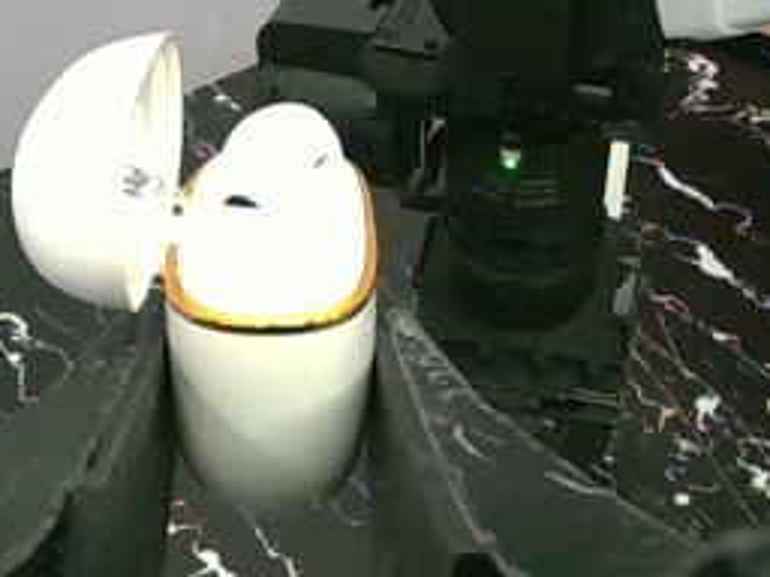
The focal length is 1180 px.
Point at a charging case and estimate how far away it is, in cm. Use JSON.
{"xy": [263, 250], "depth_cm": 12.0}
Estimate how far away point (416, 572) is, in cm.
8.6
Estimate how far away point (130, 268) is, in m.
0.125
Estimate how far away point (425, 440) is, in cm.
9.8
